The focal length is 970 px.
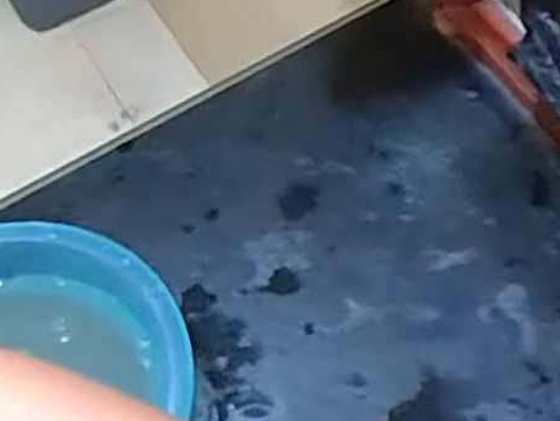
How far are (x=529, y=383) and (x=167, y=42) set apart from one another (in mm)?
1447

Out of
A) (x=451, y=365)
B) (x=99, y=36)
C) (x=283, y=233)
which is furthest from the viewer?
(x=99, y=36)

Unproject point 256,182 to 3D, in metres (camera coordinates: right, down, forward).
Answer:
(-0.015, -0.019, 0.656)

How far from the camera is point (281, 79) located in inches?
27.69

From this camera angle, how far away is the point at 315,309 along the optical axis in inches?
23.65

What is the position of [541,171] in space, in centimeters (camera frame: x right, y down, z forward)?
(17.3, -2.6, 62.9)

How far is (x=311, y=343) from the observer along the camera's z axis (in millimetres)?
593

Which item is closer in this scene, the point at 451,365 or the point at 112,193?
the point at 451,365

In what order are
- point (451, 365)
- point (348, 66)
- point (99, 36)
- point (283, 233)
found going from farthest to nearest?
1. point (99, 36)
2. point (348, 66)
3. point (283, 233)
4. point (451, 365)

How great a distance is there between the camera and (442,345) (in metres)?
0.580

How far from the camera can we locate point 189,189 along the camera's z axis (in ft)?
2.163

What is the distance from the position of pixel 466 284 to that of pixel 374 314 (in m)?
0.061

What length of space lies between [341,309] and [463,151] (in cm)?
14.1

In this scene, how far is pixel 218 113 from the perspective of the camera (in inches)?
27.43

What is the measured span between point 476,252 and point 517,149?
8.3 cm

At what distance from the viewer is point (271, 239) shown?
63.0 cm

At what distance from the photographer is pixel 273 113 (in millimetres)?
686

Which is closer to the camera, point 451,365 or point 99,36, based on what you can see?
point 451,365

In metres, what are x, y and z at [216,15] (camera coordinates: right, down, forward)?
(-0.126, -0.390, 1.942)

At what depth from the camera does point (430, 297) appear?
596 millimetres

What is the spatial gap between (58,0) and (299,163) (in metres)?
1.147

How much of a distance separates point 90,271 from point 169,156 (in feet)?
0.427
